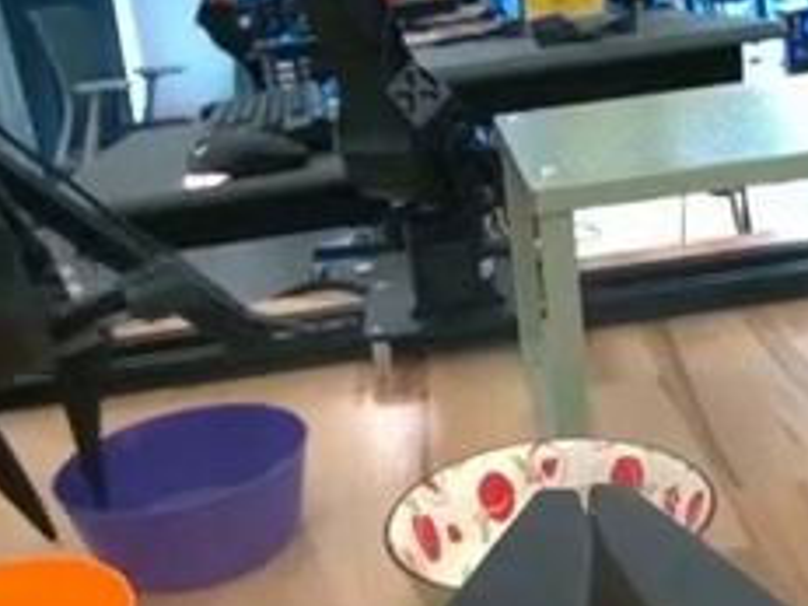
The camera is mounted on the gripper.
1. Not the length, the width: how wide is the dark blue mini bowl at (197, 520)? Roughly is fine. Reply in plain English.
It's about 4 in across.
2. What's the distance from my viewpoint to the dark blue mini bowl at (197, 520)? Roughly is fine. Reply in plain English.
Around 19 in.
